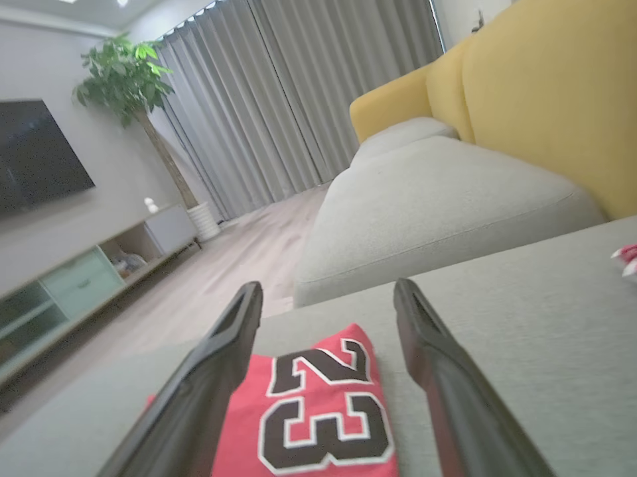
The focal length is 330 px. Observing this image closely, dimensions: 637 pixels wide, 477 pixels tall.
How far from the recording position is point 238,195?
407.6 cm

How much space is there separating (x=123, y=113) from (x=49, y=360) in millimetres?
2301

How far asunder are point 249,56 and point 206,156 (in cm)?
120.3

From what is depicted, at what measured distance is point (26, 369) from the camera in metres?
1.956

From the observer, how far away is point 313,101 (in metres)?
3.538

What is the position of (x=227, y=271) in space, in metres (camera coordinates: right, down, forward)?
(-0.580, 0.216, 2.092)

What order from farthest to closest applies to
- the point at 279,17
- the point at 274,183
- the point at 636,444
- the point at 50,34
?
1. the point at 274,183
2. the point at 279,17
3. the point at 50,34
4. the point at 636,444

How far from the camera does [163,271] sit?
295.9cm

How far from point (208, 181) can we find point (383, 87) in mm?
2421

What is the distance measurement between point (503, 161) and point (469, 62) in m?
0.669

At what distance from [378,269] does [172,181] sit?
11.479 ft

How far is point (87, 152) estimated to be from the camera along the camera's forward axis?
8.980ft

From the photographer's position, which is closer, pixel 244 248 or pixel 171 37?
pixel 244 248

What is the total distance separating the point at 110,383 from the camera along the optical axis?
0.454m

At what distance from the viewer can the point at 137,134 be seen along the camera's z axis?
3333 millimetres

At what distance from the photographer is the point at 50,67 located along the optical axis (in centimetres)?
269.4

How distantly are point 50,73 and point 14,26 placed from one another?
1.223 ft

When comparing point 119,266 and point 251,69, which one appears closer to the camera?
point 119,266

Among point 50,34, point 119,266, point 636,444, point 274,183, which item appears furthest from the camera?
point 274,183

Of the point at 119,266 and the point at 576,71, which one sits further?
the point at 119,266

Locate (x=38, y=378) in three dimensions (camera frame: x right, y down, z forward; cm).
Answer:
(-157.2, 78.3, 174.4)

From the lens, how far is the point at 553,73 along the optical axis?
0.583 metres

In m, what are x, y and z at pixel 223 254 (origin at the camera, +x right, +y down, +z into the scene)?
(-0.758, 0.126, 2.612)
